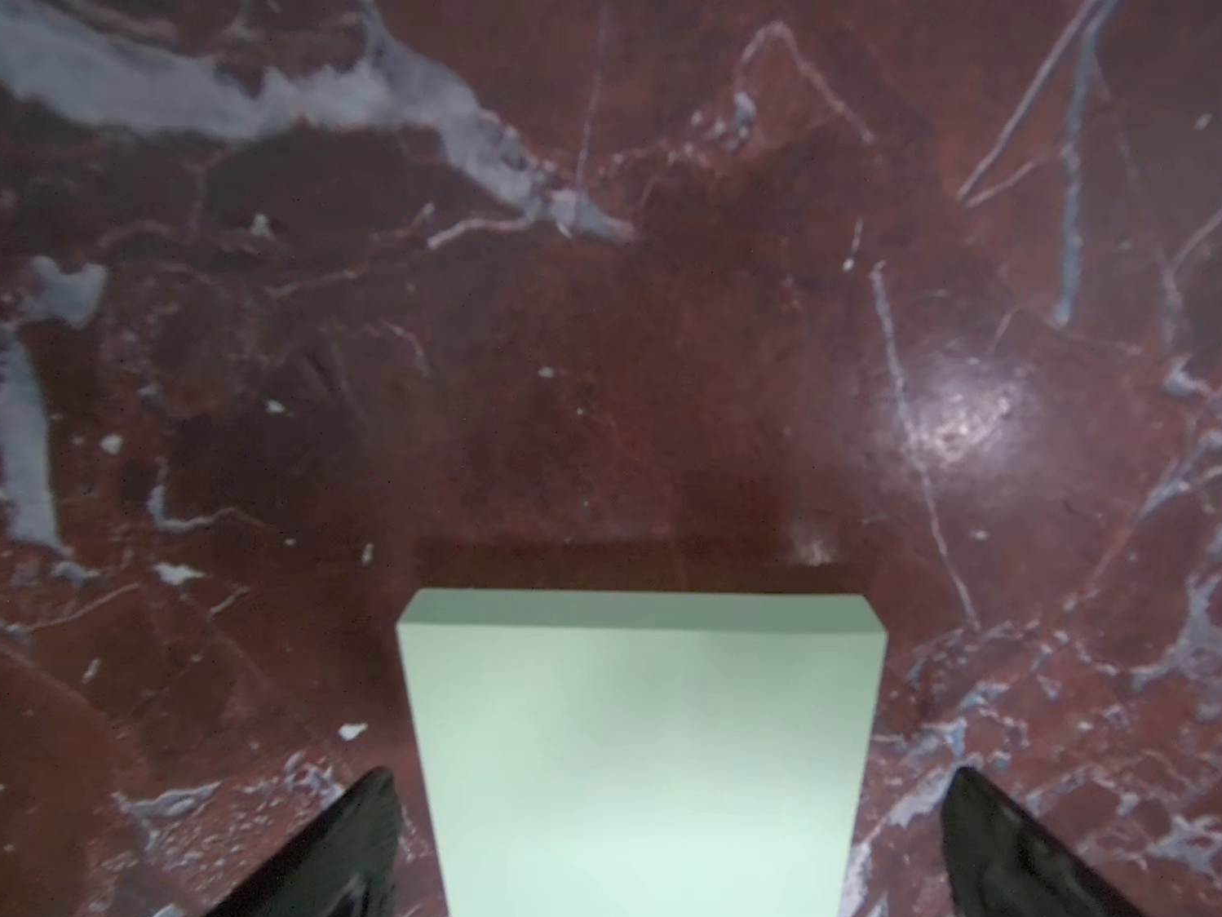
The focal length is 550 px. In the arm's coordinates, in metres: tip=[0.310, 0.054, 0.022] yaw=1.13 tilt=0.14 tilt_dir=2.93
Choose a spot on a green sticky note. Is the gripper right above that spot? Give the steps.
Green sticky note: at (645, 736)
Where the gripper would land: (671, 780)
Offset right in the picture ≈ -0.004 m
Offset up in the picture ≈ 0.009 m
Picture right, in the arm's axes = (cos(yaw), sin(yaw)) = (cos(1.13), sin(1.13)) = (0.427, 0.904)
Picture up, in the arm's axes = (-sin(yaw), cos(yaw)) = (-0.904, 0.427)
Move = offset right × picture right + offset up × picture up = -0.004 × (0.427, 0.904) + 0.009 × (-0.904, 0.427) = (-0.010, 0.000) m
Target = tip + move = (0.310, 0.054) + (-0.010, 0.000) = (0.300, 0.054) m
Distance to move = √((-0.010)² + 0.000²) = 0.010 m
Lined up (within 0.02 m)? 0.010 < 0.02, so yes
